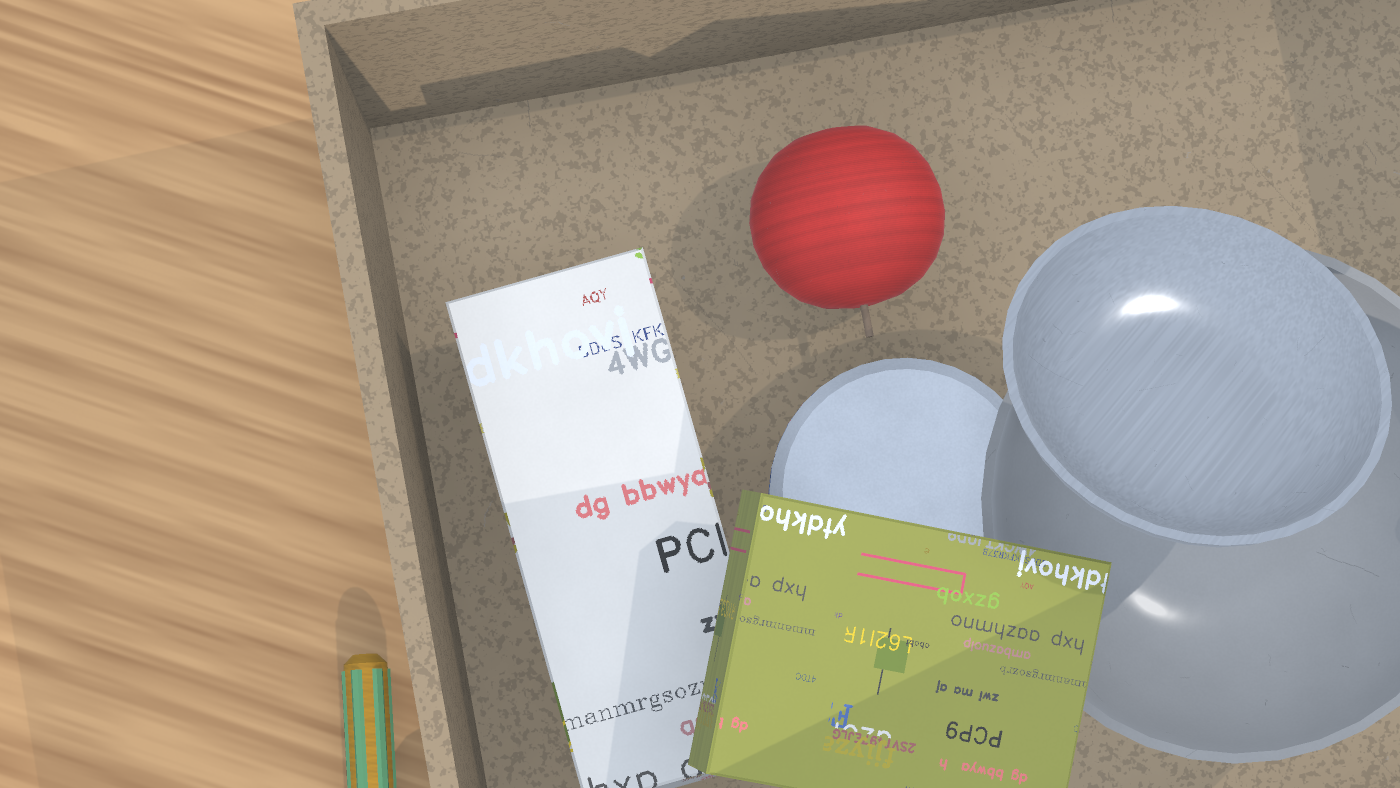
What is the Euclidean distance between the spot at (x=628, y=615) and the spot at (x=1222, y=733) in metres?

The direct distance between the spot at (x=628, y=615) and the spot at (x=1222, y=733) works out to 0.18 m.

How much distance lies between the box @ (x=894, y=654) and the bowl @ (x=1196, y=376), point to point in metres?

The bowl @ (x=1196, y=376) lies at a distance from the box @ (x=894, y=654) of about 0.12 m.

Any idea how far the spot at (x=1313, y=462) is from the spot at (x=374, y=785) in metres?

A string stretched from the spot at (x=1313, y=462) to the spot at (x=374, y=785) would measure 0.32 m.

